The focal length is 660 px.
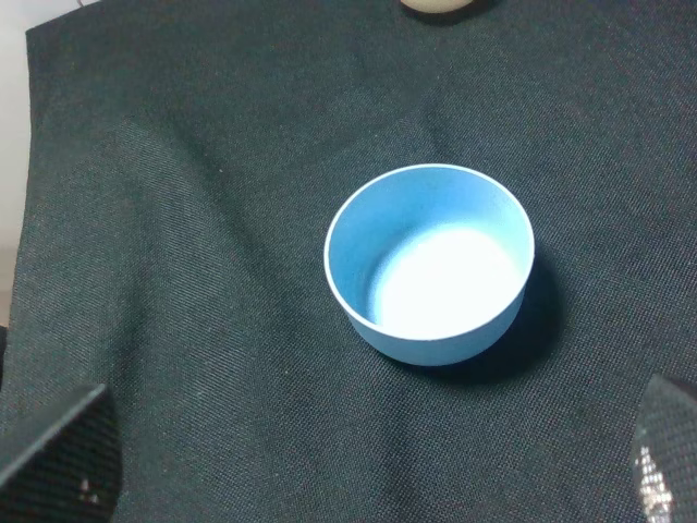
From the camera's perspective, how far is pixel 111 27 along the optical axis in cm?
60.3

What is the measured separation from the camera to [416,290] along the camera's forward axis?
407 millimetres

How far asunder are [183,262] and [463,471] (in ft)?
0.73

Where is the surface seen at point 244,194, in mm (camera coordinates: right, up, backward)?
(-73, 45, -470)

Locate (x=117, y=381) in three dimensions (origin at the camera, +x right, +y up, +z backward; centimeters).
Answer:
(-13.9, -7.4, -40.3)

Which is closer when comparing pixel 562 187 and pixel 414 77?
pixel 562 187

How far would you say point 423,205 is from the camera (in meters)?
0.41

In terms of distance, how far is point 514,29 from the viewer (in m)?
0.51

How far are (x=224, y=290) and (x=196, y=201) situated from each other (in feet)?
0.26

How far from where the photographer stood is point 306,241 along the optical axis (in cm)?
44.0

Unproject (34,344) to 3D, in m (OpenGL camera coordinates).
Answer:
(-0.201, -0.055, -0.429)

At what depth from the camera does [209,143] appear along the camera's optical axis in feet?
1.65

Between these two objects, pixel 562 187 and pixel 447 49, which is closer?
pixel 562 187

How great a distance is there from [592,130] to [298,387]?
260 mm

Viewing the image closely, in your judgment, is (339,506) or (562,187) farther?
(562,187)

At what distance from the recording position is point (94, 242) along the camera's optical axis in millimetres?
466

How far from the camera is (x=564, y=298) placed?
389mm

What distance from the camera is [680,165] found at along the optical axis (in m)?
0.42

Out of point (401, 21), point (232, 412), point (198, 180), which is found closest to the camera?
point (232, 412)

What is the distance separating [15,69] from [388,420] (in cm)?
48.3

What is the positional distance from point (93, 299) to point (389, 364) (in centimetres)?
20.3

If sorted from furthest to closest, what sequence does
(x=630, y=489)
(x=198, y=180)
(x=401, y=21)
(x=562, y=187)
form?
(x=401, y=21) > (x=198, y=180) > (x=562, y=187) > (x=630, y=489)

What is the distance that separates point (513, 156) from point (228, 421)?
25.2 centimetres
